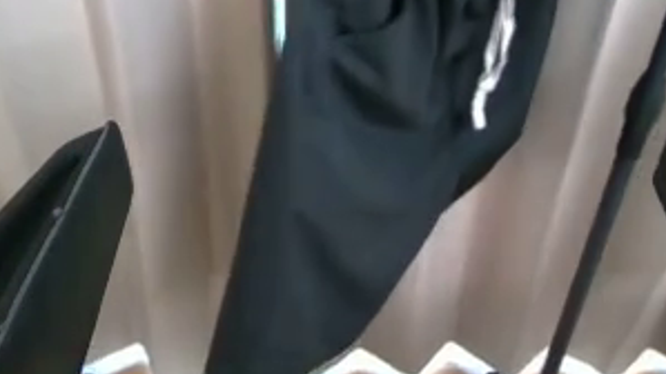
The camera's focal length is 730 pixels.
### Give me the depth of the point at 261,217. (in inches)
22.2 in

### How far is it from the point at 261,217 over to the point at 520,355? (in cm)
93.5 cm

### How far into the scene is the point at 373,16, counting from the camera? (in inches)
19.9 in

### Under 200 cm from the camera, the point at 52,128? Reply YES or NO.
YES

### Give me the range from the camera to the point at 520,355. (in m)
1.357 m

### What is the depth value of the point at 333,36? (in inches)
19.8 in

